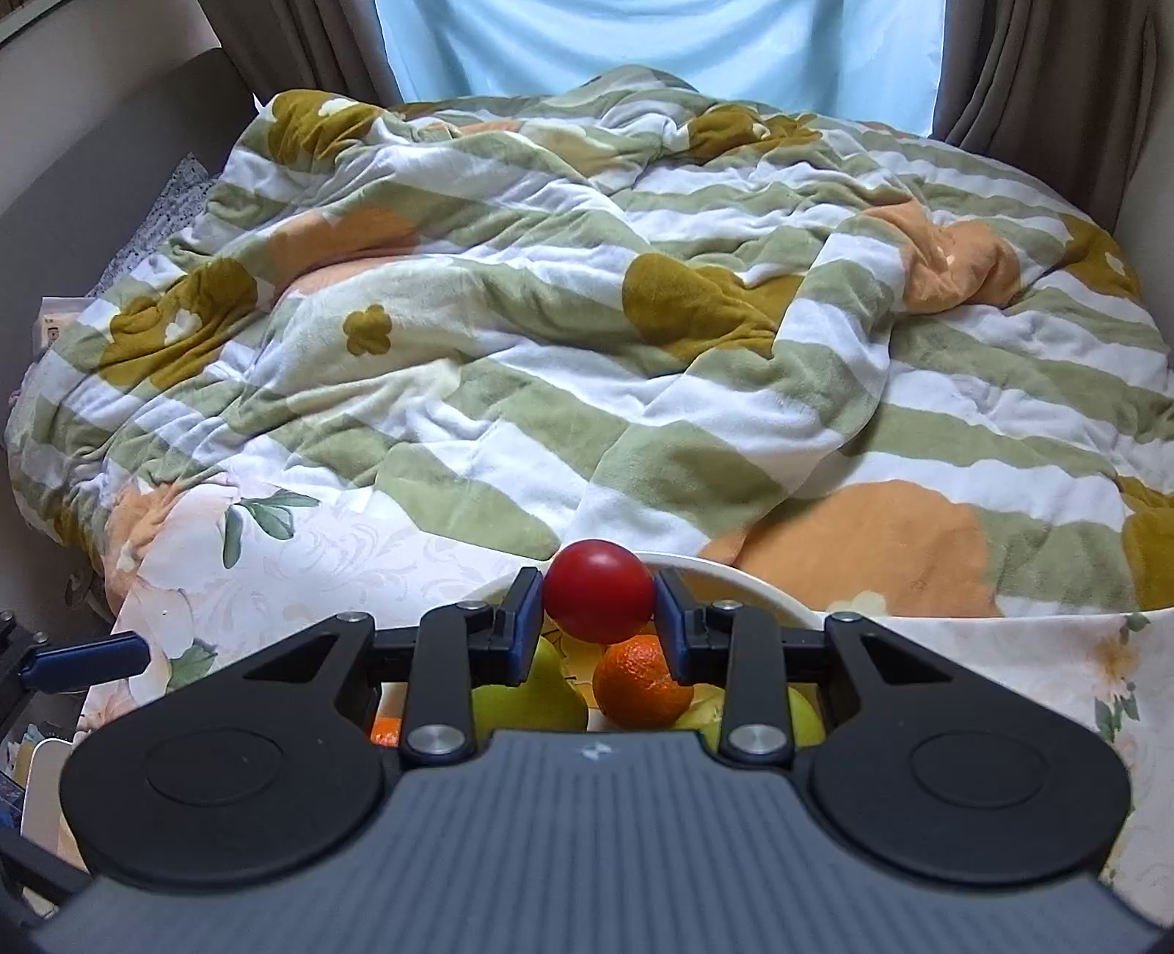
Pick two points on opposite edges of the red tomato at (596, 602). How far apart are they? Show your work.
Real span ≈ 2.5 cm
Edges: (587, 641), (611, 543)
Apparent span = √((611 - 587)² + (641 - 543)²) = 101 px
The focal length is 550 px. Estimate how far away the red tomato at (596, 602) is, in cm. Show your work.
Distance = focal length · real span / apparent span = 550 · 2.5 / 101 = 13.6 cm
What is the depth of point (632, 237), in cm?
56.0
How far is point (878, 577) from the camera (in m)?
0.332
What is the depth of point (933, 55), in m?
0.763
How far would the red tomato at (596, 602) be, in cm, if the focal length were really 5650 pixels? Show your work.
Distance = focal length · real span / apparent span = 5650 · 2.5 / 101 = 139.9 cm
